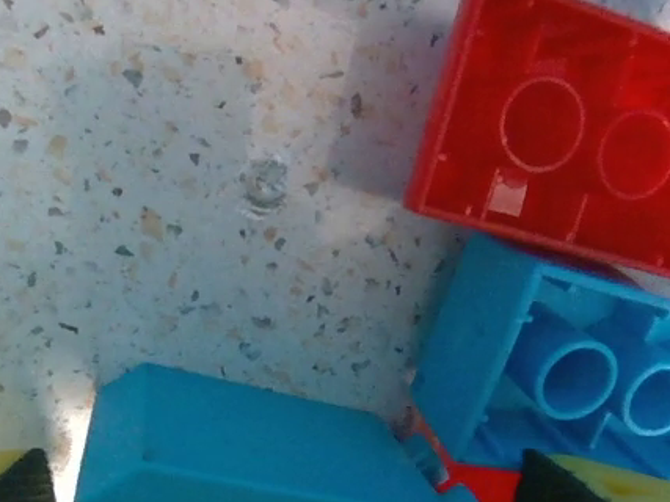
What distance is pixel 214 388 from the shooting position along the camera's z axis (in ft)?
0.324

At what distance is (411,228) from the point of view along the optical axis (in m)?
0.106

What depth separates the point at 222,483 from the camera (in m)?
0.074

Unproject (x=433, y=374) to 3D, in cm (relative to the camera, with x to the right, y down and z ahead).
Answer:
(1.6, 2.1, 10.5)

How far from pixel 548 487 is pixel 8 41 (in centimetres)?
9.8

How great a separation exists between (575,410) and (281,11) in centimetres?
7.5

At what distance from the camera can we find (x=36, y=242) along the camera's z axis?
0.294 ft

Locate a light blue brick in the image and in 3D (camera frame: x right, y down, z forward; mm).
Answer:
[243,488], at (-11, 30, 75)

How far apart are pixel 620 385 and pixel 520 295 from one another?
0.024 metres

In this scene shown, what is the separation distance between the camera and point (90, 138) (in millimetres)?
89

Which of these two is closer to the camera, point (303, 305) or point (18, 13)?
point (18, 13)

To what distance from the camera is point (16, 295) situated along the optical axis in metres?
0.090

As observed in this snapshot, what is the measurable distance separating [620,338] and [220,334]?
0.209 feet

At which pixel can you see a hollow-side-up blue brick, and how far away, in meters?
(628,386), 0.097 meters

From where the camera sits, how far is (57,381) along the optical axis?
94mm

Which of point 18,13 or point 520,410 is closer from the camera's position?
point 18,13

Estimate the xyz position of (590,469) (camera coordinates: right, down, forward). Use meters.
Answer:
(0.034, 0.029, 0.084)

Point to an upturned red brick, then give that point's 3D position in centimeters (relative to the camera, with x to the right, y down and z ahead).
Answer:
(589, 120), at (3.6, -1.8, 9.0)

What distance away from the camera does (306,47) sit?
0.313 feet
